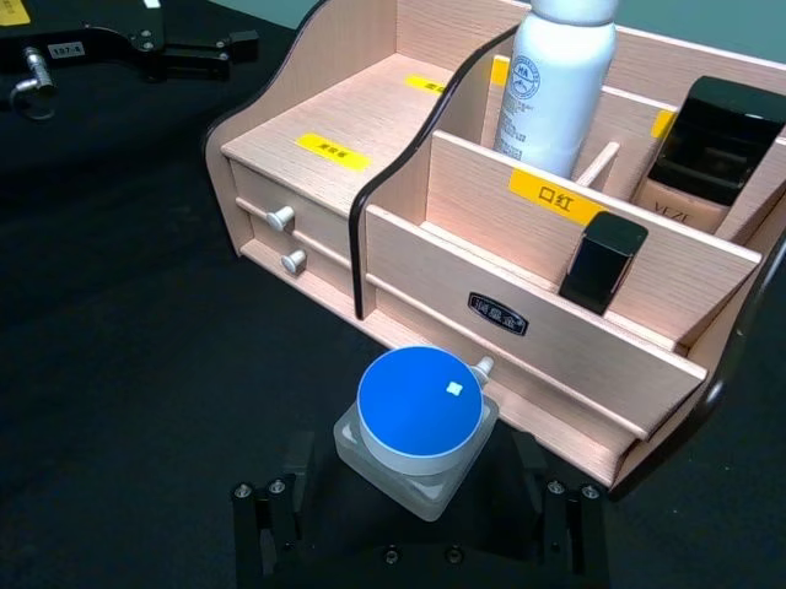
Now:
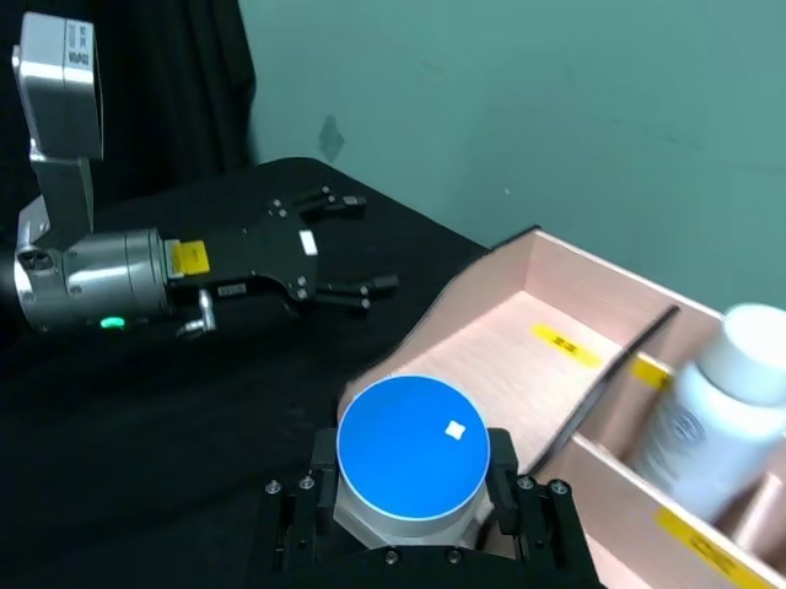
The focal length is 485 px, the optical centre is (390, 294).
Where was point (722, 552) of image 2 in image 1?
[563, 191]
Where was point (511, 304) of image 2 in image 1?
[384, 64]
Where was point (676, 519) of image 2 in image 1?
[525, 177]
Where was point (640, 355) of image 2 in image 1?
[497, 56]
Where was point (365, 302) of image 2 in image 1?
[223, 55]
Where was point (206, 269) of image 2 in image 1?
[27, 21]
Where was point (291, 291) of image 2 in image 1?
[135, 43]
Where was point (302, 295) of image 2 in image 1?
[149, 47]
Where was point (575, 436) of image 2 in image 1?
[435, 131]
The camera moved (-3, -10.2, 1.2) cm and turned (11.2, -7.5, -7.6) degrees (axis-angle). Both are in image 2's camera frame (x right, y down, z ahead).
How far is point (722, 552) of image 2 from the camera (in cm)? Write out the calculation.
Match in image 1: (563, 191)
Lens distortion: small
With the camera's turn undone = (563, 191) rotated by (-11.2, 7.5, 7.6) degrees = (641, 313)
Shift in y = 313 - 552 = -239 px
Pixels from centre = 313 - 294 = 19 px
Depth = (focal length · move down - pixels from centre · move ahead) / shift = (485 · (-10.2) - 19 · 1.2) / (-239) = (-4947 - 22.8) / (-239) = -4969.8 / (-239) = 20.8 cm
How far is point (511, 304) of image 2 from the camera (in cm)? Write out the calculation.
Match in image 1: (384, 64)
Lens distortion: small
With the camera's turn undone = (384, 64) rotated by (-11.2, 7.5, 7.6) degrees = (469, 175)
Shift in y = 175 - 304 = -129 px
Pixels from centre = 175 - 294 = -119 px
Depth = (focal length · move down - pixels from centre · move ahead) / shift = (485 · (-10.2) - (-119) · 1.2) / (-129) = (-4947 - (-142.8)) / (-129) = -4804.2 / (-129) = 37.2 cm
